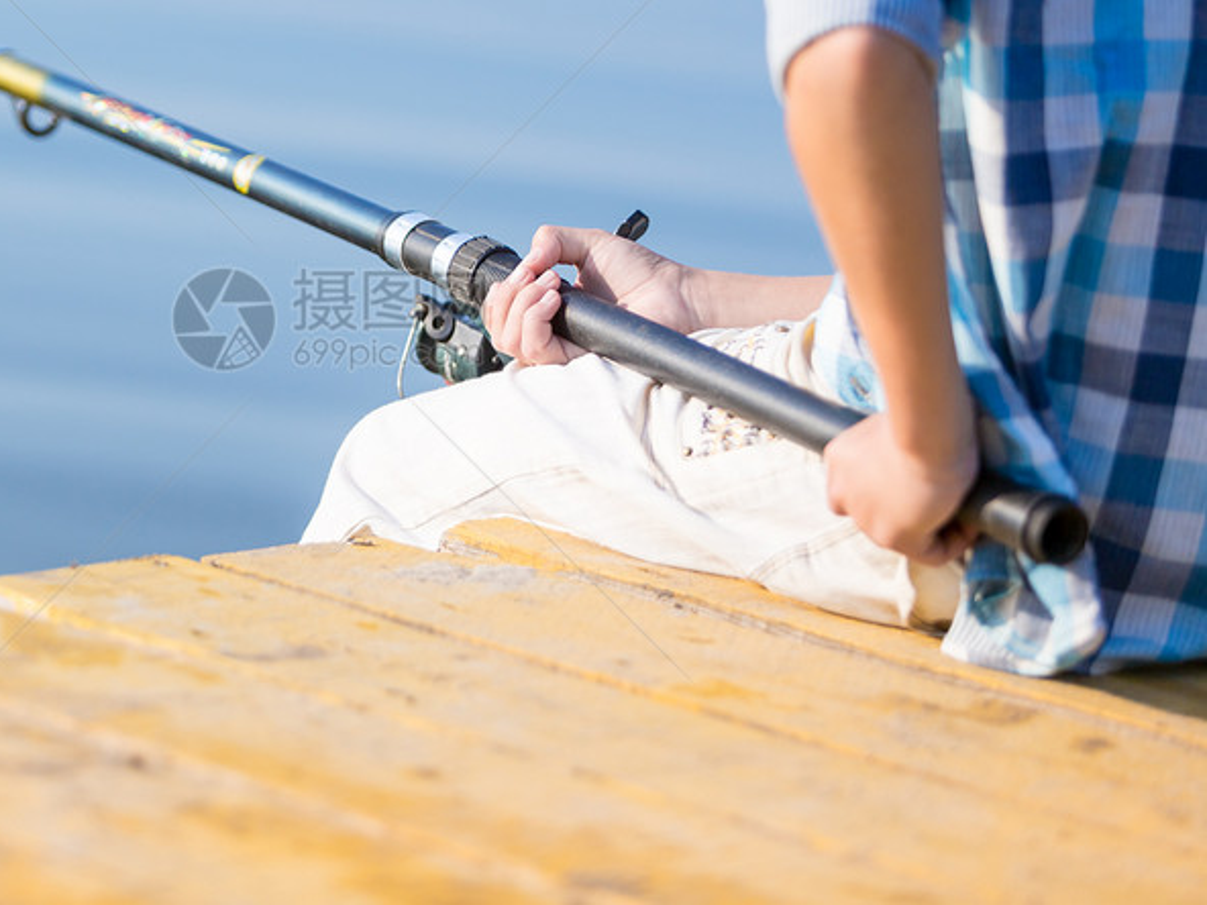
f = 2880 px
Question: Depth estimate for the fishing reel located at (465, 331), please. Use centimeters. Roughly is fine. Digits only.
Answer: 158

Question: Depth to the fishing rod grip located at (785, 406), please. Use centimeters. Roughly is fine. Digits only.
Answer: 117

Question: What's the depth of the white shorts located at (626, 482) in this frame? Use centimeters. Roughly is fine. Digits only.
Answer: 130

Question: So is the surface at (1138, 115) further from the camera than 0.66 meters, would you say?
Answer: Yep.

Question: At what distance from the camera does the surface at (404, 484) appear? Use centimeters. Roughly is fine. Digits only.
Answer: 138

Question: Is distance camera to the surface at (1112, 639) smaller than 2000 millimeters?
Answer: Yep.

